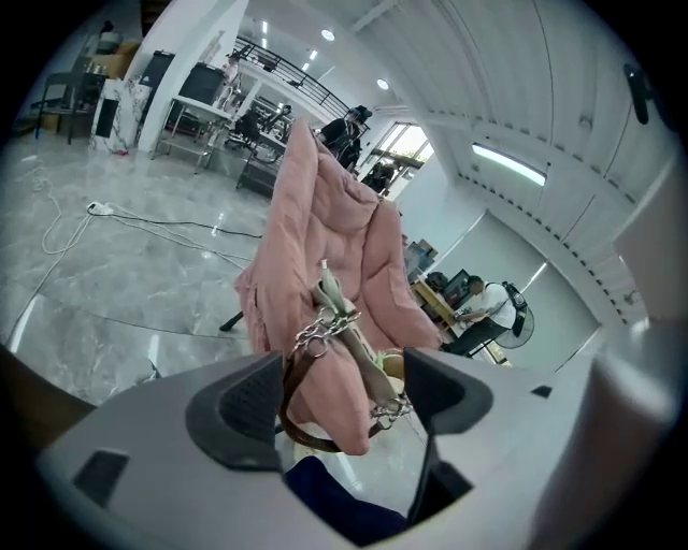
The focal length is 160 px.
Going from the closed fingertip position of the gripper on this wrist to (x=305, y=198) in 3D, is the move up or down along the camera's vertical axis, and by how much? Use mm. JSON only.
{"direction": "up", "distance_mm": 225}

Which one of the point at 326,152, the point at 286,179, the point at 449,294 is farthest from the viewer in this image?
the point at 449,294

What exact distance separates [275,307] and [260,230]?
1426 mm

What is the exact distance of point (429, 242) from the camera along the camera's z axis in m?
3.543

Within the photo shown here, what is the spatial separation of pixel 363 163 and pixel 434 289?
5.080m

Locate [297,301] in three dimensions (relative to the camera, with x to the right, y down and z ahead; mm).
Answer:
(-71, 41, 234)

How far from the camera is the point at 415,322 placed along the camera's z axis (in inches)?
22.15

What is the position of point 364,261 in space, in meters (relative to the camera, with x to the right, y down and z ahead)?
(0.085, -0.054, 0.693)

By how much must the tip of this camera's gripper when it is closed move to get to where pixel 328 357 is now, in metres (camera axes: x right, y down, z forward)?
(-0.029, 0.053, 0.083)

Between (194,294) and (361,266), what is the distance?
810 mm

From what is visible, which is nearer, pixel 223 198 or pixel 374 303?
pixel 374 303

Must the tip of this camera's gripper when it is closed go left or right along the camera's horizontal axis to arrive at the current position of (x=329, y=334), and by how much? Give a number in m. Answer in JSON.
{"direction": "left", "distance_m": 0.030}

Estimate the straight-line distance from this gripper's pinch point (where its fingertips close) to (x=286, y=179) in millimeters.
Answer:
327

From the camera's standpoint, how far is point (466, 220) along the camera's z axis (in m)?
3.015

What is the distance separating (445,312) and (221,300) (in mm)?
2437

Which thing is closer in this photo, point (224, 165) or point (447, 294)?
point (224, 165)

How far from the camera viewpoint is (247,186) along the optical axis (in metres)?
1.835

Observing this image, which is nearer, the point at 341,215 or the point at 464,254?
the point at 341,215

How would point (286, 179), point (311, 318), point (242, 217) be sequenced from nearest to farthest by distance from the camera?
point (311, 318) < point (286, 179) < point (242, 217)

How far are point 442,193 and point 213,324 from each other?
4645 mm

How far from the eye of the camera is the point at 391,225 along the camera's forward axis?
2.323 feet

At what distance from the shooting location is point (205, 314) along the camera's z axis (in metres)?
0.593

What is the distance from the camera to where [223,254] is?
0.903m

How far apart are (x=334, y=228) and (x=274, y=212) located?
0.308 m

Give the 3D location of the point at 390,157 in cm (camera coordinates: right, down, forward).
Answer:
(146.6, -376.4, 445.9)

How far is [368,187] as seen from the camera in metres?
0.616

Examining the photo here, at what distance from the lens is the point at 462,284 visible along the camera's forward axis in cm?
230.0
